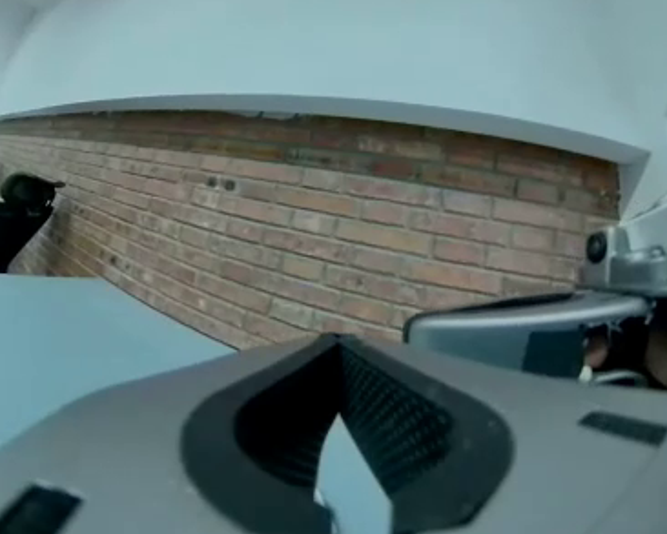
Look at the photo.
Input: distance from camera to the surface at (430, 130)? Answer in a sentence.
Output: The z-distance from the camera to the surface at (430, 130) is 62 cm.
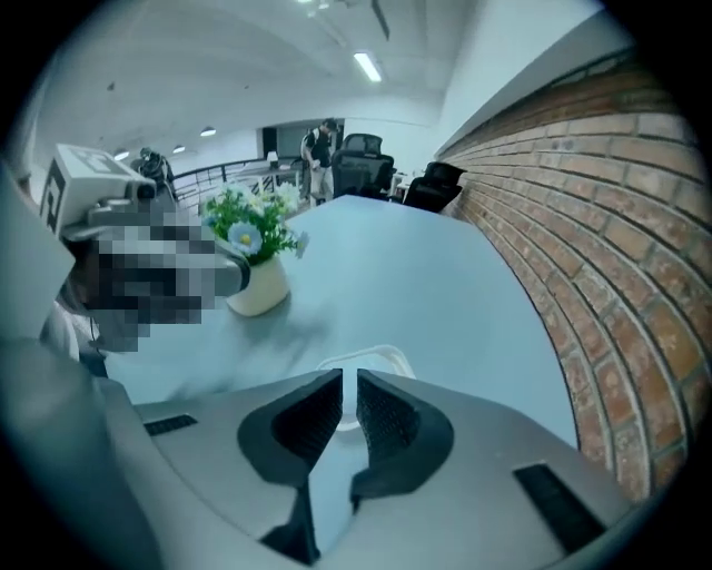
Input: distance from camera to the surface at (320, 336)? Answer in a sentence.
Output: The z-distance from the camera to the surface at (320, 336) is 23 cm.
